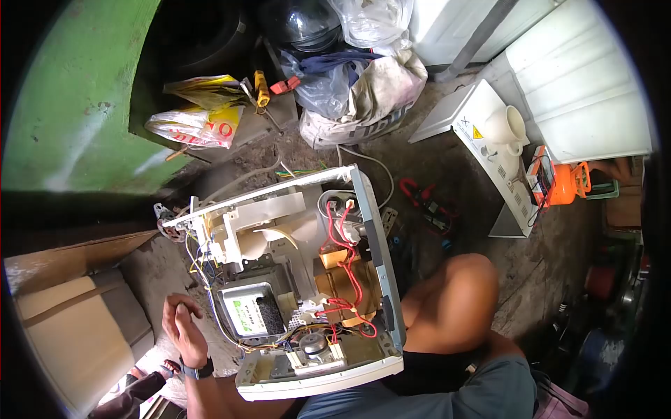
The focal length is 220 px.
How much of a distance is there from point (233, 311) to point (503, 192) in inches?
26.32

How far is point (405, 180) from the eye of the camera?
0.66 metres

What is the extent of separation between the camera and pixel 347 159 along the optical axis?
681 millimetres

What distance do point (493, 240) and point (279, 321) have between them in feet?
2.97

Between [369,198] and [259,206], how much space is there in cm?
12.0

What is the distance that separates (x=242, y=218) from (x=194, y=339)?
0.22 meters

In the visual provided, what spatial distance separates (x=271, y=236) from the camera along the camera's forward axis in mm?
256

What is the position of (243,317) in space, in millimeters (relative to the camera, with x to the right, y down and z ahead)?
(-98, 127, 208)

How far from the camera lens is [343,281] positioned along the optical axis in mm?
232

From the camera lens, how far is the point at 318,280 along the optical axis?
0.23 m

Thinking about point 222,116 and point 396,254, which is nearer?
point 222,116

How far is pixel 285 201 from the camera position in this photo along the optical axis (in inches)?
9.63

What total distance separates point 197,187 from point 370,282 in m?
0.76

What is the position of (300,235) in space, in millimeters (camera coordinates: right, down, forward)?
(-40, 40, 289)

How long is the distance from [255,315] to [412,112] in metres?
0.77

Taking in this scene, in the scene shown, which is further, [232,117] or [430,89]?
[430,89]

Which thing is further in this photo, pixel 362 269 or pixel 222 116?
pixel 222 116

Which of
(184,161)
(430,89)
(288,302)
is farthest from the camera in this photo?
(430,89)

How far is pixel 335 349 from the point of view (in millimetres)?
229

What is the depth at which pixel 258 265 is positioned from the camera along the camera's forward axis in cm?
30.3

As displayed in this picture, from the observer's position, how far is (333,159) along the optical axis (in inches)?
26.33

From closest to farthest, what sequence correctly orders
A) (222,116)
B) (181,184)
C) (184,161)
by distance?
(222,116) < (184,161) < (181,184)

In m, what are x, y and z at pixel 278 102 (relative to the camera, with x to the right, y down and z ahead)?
(-0.122, -0.246, 0.459)
